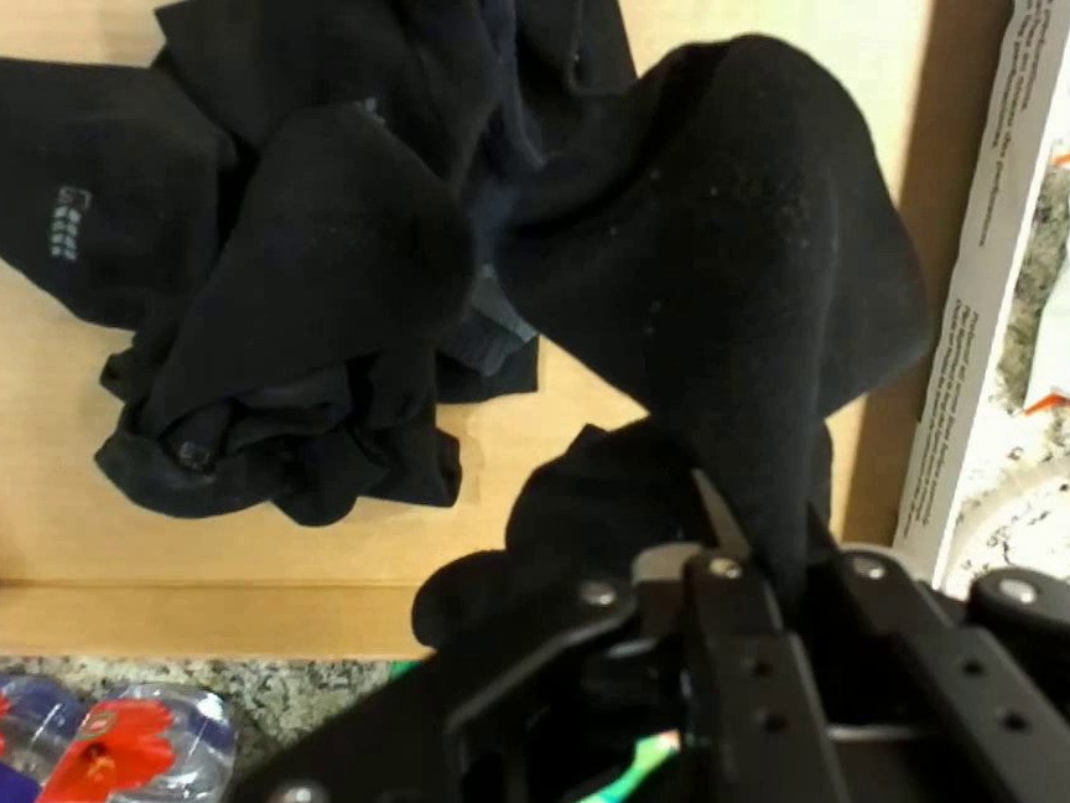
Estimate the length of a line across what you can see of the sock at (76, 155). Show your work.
Physical size ≈ 7.8 cm
Endpoints: (64, 302), (85, 65)
Apparent size = √((85 - 64)² + (302 - 65)²) = 238 px
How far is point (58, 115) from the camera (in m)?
0.264
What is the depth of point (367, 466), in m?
0.314
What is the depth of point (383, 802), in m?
0.086
